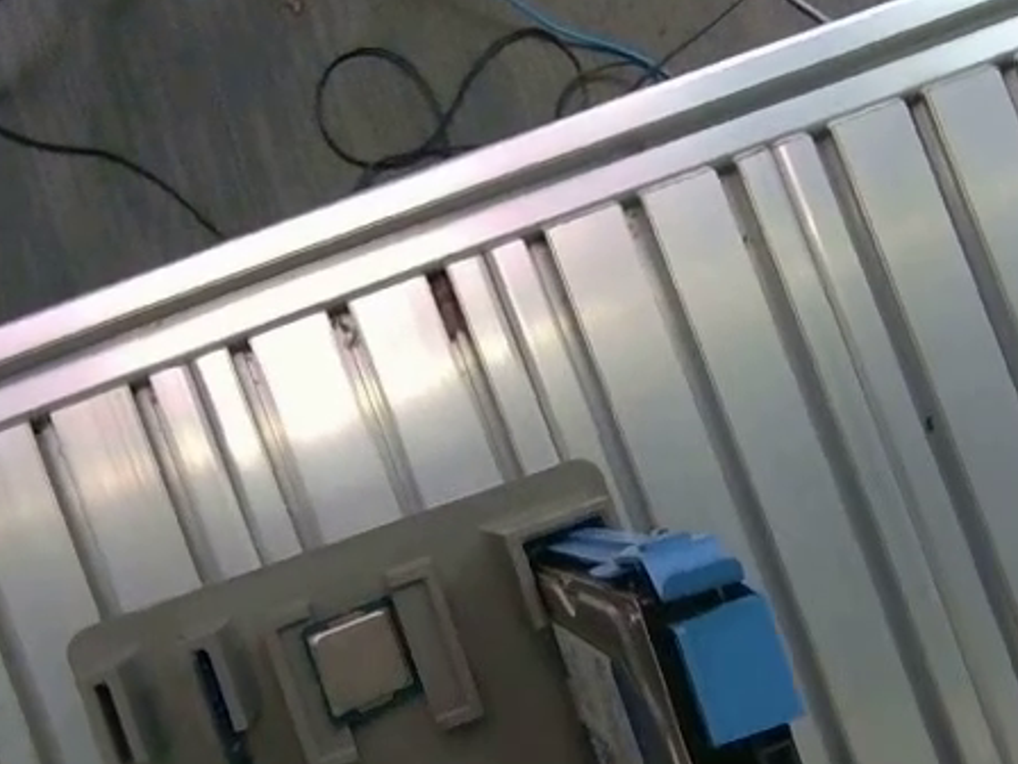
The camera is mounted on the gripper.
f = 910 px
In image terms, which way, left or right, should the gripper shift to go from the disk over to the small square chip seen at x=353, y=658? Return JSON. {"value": "left"}
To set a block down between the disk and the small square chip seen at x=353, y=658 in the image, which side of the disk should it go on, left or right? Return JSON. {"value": "left"}
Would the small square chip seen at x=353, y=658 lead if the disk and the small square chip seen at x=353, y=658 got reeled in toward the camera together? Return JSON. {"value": "no"}
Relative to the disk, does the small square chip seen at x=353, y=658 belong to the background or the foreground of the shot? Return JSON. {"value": "the background"}
